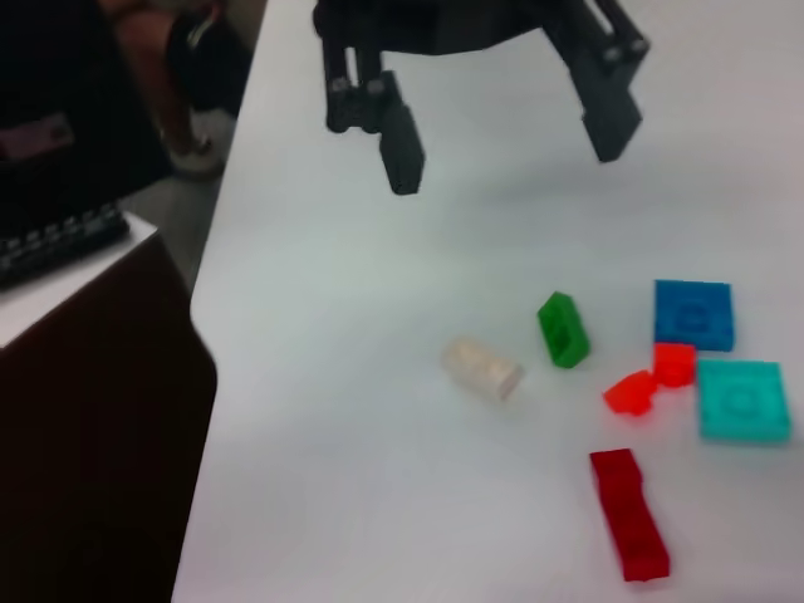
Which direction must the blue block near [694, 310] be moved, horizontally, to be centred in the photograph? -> Left
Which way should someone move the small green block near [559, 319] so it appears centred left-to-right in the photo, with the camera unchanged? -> Left
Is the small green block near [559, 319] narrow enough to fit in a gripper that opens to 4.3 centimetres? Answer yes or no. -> Yes
